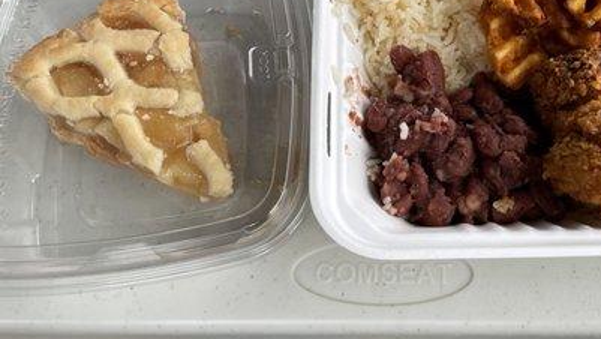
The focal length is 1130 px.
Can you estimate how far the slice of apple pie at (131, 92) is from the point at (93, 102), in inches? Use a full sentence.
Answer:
In the real scene, the point at (93, 102) and the slice of apple pie at (131, 92) are separated by 0.7 inches, point to point.
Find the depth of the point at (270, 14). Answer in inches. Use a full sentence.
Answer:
In this image, the depth of the point at (270, 14) is roughly 22.4 inches.
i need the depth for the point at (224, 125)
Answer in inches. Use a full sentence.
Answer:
The point at (224, 125) sits 21.6 inches from the camera.
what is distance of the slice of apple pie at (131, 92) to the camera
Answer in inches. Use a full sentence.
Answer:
The distance between the lens and the slice of apple pie at (131, 92) is 20.7 inches.
